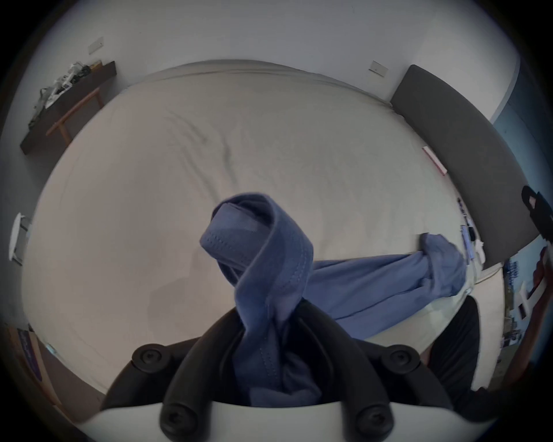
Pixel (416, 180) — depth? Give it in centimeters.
42.0
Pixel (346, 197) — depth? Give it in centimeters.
30.0
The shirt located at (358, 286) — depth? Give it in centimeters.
20.5
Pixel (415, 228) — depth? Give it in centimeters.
31.3
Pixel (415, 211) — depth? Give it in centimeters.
34.2
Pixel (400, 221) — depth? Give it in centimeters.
30.8
